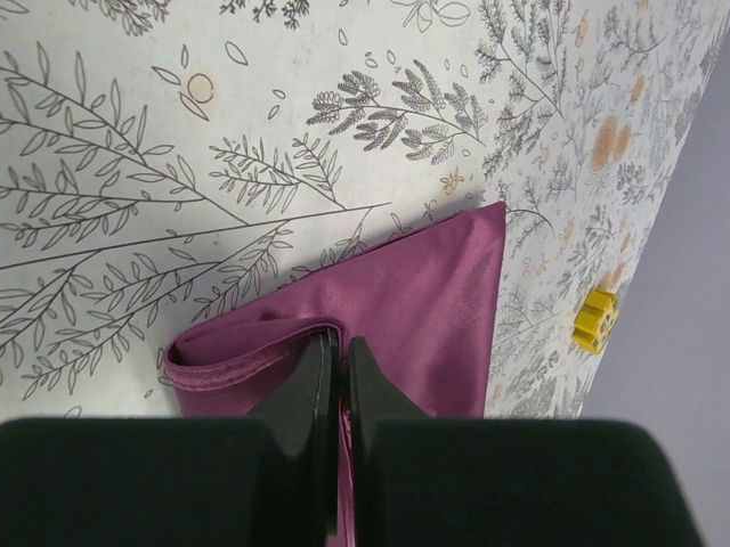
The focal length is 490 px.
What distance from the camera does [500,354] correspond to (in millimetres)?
351

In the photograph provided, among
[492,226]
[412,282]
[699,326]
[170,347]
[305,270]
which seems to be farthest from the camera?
[699,326]

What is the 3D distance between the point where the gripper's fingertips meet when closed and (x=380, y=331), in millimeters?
74

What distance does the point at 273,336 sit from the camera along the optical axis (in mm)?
148

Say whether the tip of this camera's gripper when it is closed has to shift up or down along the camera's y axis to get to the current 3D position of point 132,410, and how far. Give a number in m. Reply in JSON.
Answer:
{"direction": "down", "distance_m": 0.021}

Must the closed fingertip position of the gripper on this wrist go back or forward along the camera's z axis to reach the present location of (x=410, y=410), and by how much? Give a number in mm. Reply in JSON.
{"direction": "back", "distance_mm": 62}

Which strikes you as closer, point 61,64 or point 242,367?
point 61,64

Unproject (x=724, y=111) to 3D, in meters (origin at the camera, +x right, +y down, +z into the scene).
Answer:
(0.403, -0.182, 0.559)

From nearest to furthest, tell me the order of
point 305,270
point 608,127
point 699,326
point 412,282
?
point 305,270 → point 412,282 → point 608,127 → point 699,326

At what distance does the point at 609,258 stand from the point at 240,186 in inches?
16.82

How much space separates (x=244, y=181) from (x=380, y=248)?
72 mm

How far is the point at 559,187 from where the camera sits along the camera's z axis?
32.6cm

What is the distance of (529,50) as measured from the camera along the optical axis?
24.1 cm

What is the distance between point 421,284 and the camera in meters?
0.232

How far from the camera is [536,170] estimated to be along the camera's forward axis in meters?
0.292

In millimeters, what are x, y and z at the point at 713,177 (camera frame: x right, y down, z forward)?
(398, -110, 569)

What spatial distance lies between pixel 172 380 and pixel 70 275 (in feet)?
0.138

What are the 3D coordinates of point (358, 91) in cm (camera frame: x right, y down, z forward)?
(-0.2, -6.2, 16.8)

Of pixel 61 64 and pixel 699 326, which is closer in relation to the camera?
pixel 61 64

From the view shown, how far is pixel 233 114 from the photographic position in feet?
0.448

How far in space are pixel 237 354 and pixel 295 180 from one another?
2.33 inches

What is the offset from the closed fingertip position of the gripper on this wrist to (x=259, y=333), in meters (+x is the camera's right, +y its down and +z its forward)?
(-0.025, -0.002, 0.000)

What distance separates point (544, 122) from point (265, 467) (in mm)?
284

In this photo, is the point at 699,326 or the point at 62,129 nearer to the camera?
the point at 62,129

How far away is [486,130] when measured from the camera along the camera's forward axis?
0.777 ft

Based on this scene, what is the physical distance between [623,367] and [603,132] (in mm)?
408

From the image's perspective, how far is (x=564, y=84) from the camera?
0.281 m
